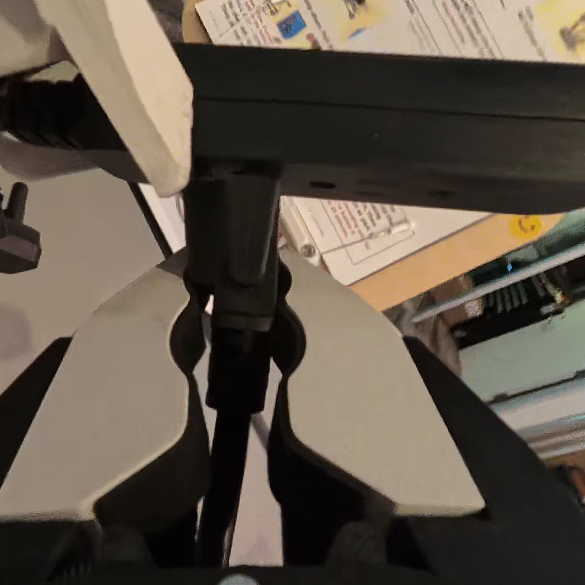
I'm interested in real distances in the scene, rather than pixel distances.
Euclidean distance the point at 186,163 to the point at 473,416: 6.8 cm
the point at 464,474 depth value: 7.2 cm
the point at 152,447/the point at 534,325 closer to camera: the point at 152,447
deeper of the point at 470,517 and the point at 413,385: the point at 413,385
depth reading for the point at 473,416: 8.2 cm
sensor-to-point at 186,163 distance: 8.7 cm
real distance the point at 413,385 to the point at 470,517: 2.5 cm
